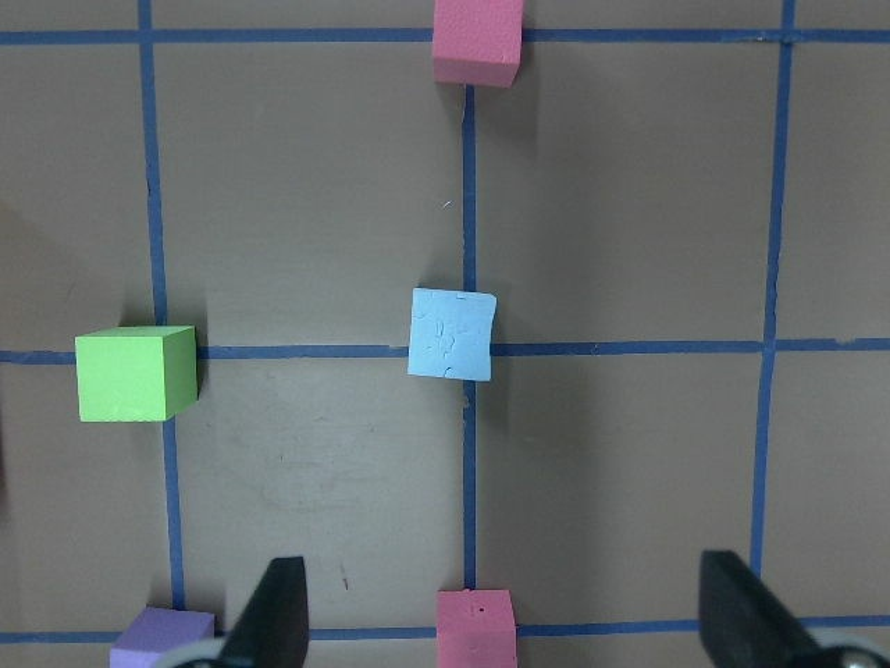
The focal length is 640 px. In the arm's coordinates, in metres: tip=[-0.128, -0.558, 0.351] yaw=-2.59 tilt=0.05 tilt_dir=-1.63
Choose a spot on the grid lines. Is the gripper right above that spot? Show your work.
Grid lines: pixel (470, 418)
Where the gripper would land: (455, 377)
Error right in the picture ≈ 0.011 m
Error up in the picture ≈ -0.034 m
Picture right, in the arm's axes = (cos(yaw), sin(yaw)) = (cos(-2.59), sin(-2.59)) = (-0.852, -0.524)
Picture up, in the arm's axes = (-sin(yaw), cos(yaw)) = (0.524, -0.852)
Move = error right · picture right + error up · picture up = 0.011 · (-0.852, -0.524) + (-0.034) · (0.524, -0.852) = (-0.027, 0.023) m
Goal = tip + move = (-0.128, -0.558) + (-0.027, 0.023) = (-0.155, -0.535) m
Length of the move = √((-0.027)² + 0.023²) = 0.035 m
Lined up (within 0.02 m)? 0.035 ≥ 0.02, so no
